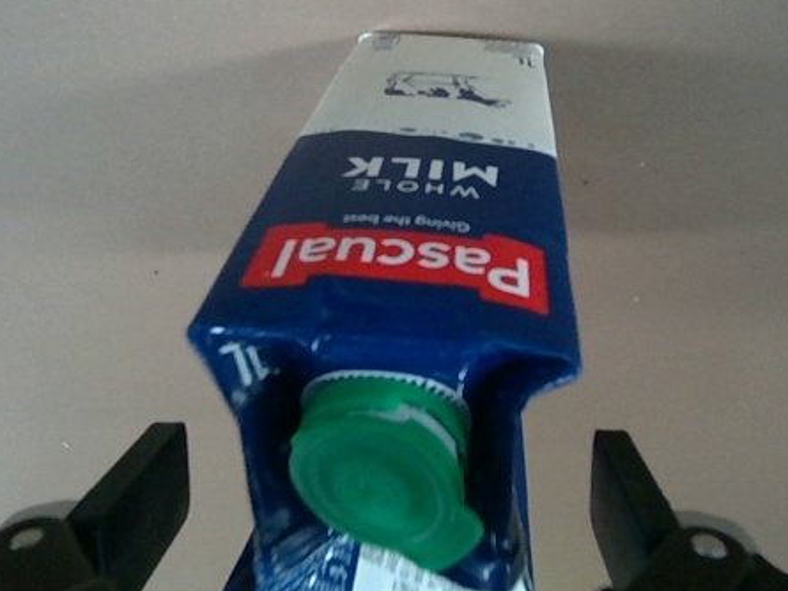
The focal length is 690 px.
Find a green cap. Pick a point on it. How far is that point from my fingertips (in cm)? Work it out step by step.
Where the fingertips would meet: pixel (391, 466), depth ≈ 16.4 cm
Green cap: pixel (379, 446), depth ≈ 11.2 cm
Forward = object depth - fingertip depth = 11.2 - 16.4 = -5.2 cm
Right of the fingertips ≈ 0.1 cm
Down from the fingertips ≈ -2.3 cm
Total distance = √(forward² + right² + down²) = √((-5.2)² + 0.1² + (-2.3)²) = 5.7 cm
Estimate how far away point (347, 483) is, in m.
0.12
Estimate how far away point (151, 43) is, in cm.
28.7
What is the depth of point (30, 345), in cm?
37.5
